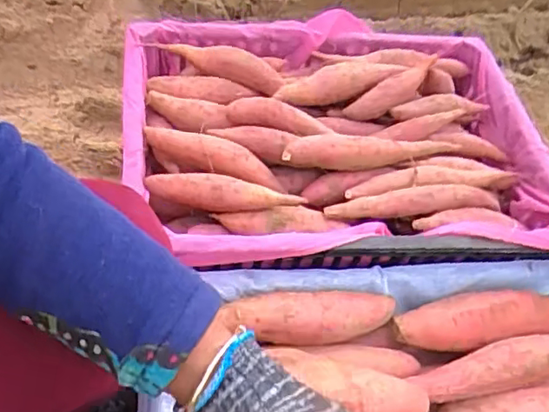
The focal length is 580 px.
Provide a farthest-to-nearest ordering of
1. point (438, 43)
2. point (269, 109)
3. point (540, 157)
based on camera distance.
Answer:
point (438, 43)
point (540, 157)
point (269, 109)

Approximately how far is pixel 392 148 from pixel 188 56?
277 mm

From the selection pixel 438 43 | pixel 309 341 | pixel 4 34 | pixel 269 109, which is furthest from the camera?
pixel 4 34

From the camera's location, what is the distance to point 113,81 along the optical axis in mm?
1181

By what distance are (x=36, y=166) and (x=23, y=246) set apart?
0.157 ft

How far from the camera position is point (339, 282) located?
602mm

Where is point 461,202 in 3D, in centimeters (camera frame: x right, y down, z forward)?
(20.7, -0.5, 66.3)

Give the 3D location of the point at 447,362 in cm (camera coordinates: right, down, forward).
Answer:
(17.0, 15.4, 58.9)

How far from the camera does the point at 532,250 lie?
65.9 centimetres

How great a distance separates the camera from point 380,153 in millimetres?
679

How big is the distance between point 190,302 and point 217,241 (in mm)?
237

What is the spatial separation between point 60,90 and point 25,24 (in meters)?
0.145

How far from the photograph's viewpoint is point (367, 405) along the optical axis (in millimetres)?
497

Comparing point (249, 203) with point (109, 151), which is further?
point (109, 151)

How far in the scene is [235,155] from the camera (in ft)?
2.105

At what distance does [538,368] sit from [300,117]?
34.8cm

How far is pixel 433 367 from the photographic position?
1.938 ft

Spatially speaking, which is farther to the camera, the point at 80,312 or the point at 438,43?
the point at 438,43

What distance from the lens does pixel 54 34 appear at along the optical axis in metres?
1.128

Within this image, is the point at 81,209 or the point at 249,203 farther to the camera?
the point at 249,203

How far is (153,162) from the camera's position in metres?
0.649

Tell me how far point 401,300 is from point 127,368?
1.242 feet

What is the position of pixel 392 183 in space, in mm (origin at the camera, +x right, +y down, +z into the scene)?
(132, -26, 668)
